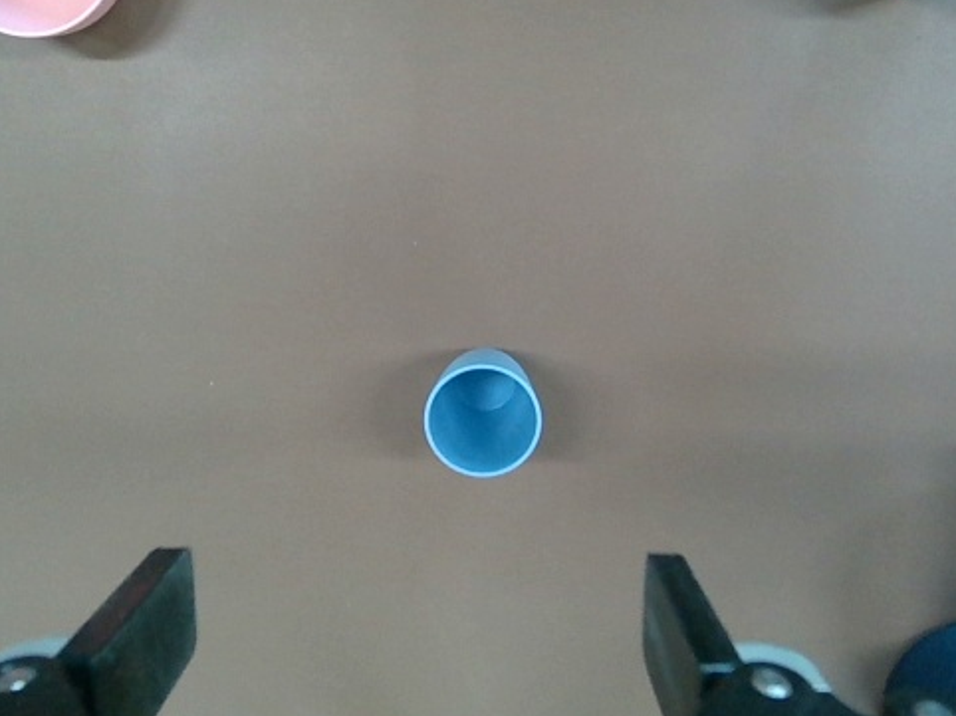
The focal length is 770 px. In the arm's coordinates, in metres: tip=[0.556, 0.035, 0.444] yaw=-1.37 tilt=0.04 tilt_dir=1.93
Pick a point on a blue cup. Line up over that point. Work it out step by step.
Blue cup: pixel (482, 413)
Going straight down, the gripper lands at: (480, 299)
Error right in the image ≈ 0.000 m
Error up in the image ≈ -0.089 m
Image right, in the arm's axes = (cos(yaw), sin(yaw)) = (cos(-1.37), sin(-1.37)) = (0.199, -0.980)
Image up, in the arm's axes = (-sin(yaw), cos(yaw)) = (0.980, 0.199)
Move = error right × image right + error up × image up = 0.000 × (0.199, -0.980) + (-0.089) × (0.980, 0.199) = (-0.087, -0.018) m
Goal = tip + move = (0.556, 0.035) + (-0.087, -0.018) = (0.469, 0.017) m
Distance to move = √((-0.087)² + (-0.018)²) = 0.089 m
Lined up to begin with (within 0.02 m)? 0.089 ≥ 0.02, so no
